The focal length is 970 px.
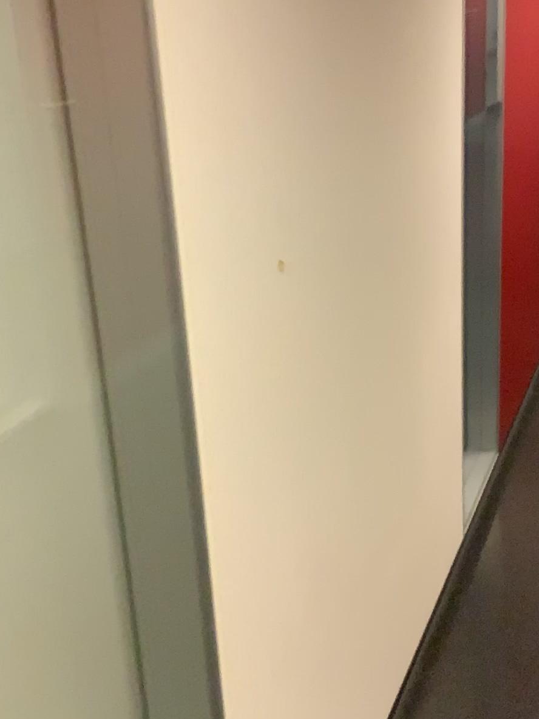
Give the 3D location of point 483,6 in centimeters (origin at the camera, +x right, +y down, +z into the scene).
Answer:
(48, -79, 214)

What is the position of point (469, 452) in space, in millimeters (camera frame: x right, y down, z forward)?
(497, 232, 2422)

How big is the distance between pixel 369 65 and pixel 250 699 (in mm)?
918

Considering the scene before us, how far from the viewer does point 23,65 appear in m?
0.88

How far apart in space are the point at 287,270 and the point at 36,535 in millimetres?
462

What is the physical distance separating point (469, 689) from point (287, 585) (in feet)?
2.83

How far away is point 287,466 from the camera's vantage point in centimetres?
129

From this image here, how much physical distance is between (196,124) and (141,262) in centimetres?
15

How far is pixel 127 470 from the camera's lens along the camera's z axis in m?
1.07

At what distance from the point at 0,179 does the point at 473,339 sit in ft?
5.51

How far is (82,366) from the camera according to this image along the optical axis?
100cm

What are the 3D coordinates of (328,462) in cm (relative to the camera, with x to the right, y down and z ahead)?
(9, 15, 144)

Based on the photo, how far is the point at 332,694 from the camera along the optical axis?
1.53 meters

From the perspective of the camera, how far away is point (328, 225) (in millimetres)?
1372

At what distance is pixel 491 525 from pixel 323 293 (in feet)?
4.65

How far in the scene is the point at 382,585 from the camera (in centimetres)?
176

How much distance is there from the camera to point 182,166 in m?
0.95

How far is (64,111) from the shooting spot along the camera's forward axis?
0.94 m
